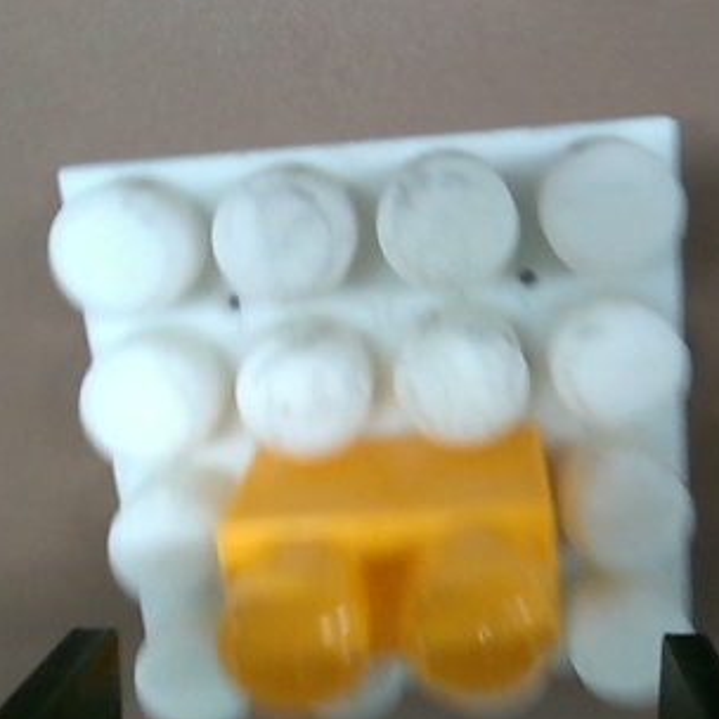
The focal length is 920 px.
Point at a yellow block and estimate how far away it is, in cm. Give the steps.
Position in the image: (379, 545)
Edge pixels: (223, 590), (556, 550)
Size in pixels = sqrt((556 - 223)^2 + (590 - 550)^2) = 335 px
Real size: about 6.0 cm
Depth = focal length * real size / size in pixels = 920 * 6.0 / 335 = 16.5 cm
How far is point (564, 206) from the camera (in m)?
0.182
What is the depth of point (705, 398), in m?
0.209
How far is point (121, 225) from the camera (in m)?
0.179
